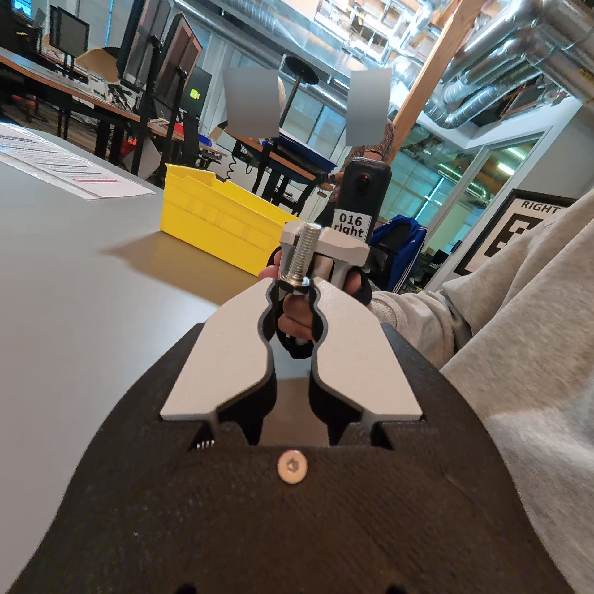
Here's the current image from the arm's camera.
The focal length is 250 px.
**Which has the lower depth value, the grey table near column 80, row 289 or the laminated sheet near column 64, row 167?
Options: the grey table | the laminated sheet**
the grey table

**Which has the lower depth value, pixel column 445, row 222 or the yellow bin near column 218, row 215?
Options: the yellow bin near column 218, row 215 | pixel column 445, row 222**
the yellow bin near column 218, row 215

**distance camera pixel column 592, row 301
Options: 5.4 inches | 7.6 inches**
7.6 inches

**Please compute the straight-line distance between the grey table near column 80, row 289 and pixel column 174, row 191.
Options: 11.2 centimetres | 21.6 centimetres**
21.6 centimetres

